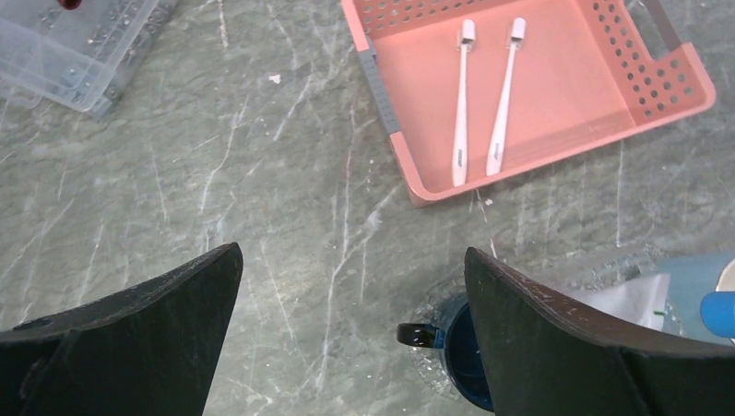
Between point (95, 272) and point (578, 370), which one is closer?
point (578, 370)

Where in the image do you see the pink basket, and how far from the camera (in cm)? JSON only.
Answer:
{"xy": [567, 86], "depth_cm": 43.8}

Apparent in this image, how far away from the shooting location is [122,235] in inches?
15.12

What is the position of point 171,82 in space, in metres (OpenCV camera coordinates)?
(-0.207, -0.132, 0.416)

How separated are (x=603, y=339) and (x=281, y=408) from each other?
1.171ft

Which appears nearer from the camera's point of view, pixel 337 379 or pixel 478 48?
pixel 337 379

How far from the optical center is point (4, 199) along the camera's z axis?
0.384m

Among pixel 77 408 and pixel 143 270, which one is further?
pixel 143 270

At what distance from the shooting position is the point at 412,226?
40.2cm

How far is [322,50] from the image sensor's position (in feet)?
1.421

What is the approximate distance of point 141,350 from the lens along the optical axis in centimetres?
8.4

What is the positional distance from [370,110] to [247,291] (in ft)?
0.730

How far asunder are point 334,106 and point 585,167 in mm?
276

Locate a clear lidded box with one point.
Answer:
(71, 39)

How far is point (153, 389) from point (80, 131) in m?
0.413

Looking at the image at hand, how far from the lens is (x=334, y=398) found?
367 millimetres

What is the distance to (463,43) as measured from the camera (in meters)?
0.429

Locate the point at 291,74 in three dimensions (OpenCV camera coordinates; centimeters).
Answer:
(-8.1, -14.3, 42.6)

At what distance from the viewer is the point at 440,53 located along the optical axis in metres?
0.435
